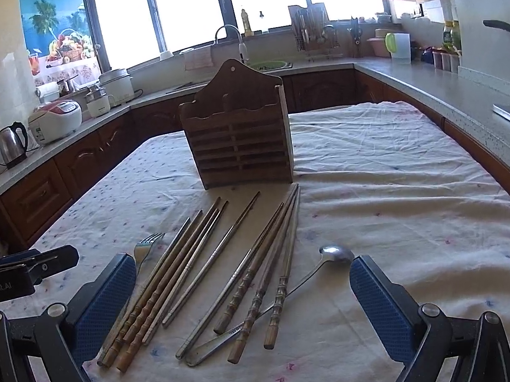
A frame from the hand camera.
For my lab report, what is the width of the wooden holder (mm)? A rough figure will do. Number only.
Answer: 149
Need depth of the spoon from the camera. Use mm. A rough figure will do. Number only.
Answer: 220
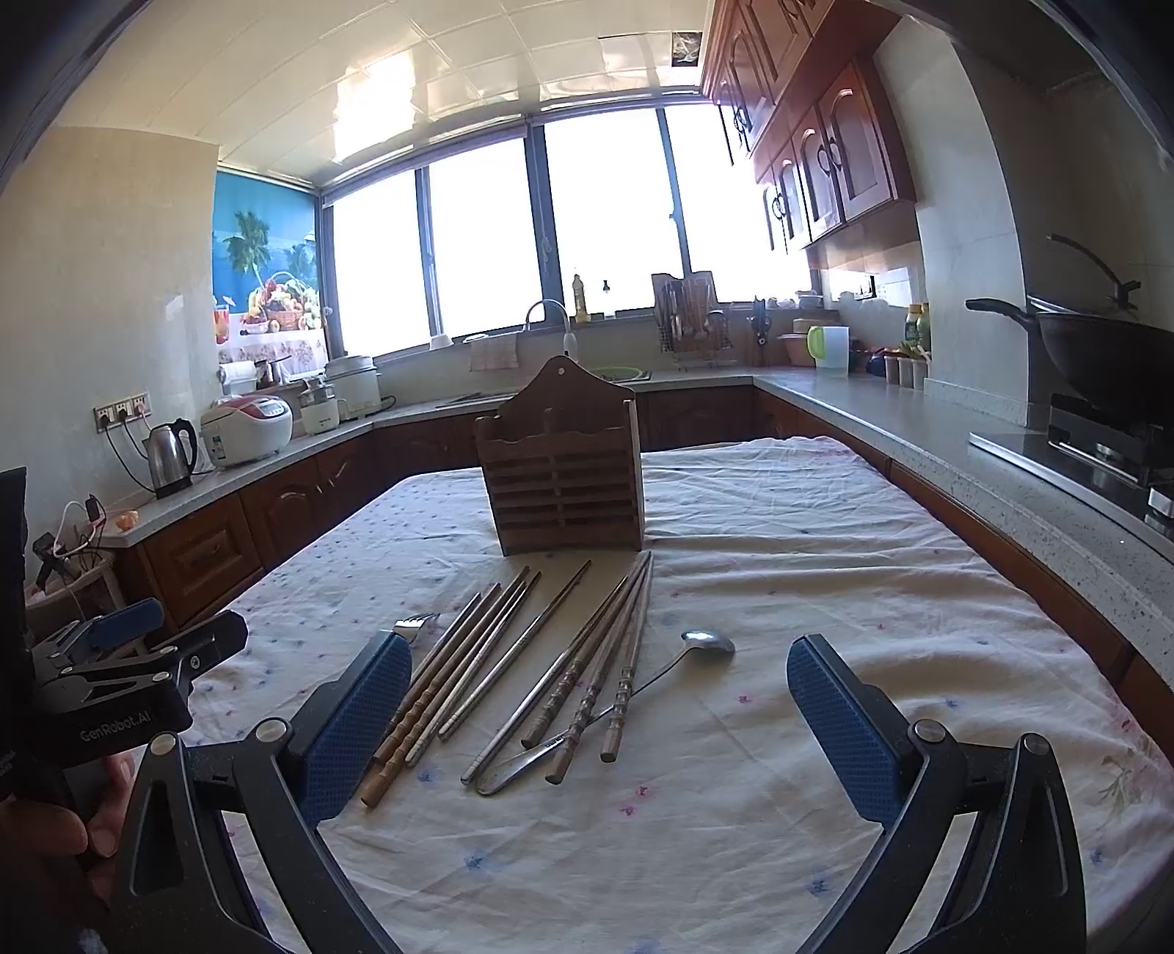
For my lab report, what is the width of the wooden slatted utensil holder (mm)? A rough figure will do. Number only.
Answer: 148
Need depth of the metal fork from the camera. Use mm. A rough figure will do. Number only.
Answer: 322
